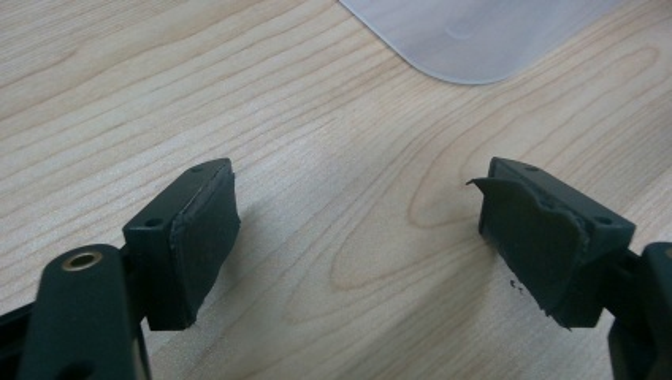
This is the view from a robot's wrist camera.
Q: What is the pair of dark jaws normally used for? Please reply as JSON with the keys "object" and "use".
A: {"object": "gripper jaws", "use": "grasping and holding things"}
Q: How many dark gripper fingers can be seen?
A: Two fingers
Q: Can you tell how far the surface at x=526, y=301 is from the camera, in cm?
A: 9.6
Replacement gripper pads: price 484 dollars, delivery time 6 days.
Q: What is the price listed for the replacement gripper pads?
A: The replacement gripper pads are priced at 484 dollars.
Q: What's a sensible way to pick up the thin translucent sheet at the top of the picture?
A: Grip it gently by its edge
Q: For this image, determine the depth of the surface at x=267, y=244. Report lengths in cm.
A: 10.2
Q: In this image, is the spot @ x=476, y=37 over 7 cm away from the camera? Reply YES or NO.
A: YES
